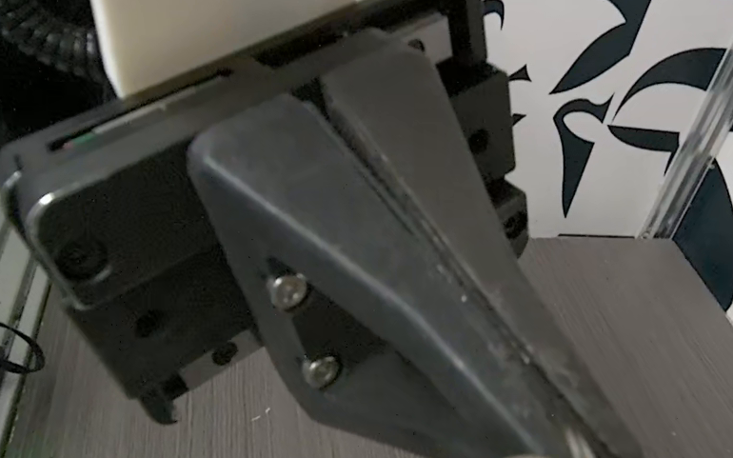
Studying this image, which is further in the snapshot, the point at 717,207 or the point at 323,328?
the point at 717,207

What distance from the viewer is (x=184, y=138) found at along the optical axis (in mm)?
109

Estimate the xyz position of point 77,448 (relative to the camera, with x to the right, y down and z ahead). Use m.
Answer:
(-0.203, 0.150, 0.496)

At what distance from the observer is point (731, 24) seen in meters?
0.705

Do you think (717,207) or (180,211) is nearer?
(180,211)

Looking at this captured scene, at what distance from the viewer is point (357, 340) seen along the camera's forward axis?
0.127 m

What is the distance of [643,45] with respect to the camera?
70.7 centimetres

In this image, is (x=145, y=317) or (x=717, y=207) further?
(x=717, y=207)

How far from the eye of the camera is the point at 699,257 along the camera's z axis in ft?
2.625

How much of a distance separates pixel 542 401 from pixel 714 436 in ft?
1.981

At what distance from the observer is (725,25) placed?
0.704 metres

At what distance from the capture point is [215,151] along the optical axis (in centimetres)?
10.5

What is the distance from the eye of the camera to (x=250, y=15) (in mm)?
126

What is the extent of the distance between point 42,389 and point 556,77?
57.2 centimetres

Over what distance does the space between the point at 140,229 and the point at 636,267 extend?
74.1 cm

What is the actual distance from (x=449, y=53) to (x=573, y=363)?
0.081 meters

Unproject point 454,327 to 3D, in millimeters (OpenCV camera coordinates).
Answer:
(13, 13, 88)

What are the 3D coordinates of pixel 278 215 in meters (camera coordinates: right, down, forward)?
(-0.012, -0.002, 0.099)

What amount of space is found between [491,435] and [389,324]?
2.1 centimetres

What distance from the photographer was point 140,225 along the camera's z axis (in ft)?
0.367
